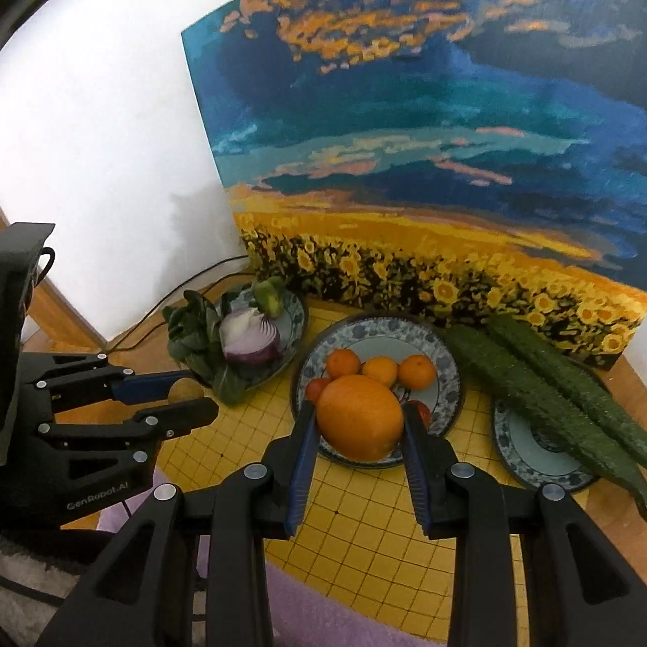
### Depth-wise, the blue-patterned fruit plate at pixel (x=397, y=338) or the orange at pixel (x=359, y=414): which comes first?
the orange

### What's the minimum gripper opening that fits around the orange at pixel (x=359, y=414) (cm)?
3.3 centimetres

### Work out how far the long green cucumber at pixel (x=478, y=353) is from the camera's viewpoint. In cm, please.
25.8 centimetres

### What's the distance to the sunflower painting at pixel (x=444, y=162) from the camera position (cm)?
20.9 centimetres

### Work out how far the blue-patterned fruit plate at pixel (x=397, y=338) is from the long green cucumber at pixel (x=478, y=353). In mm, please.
102 millimetres

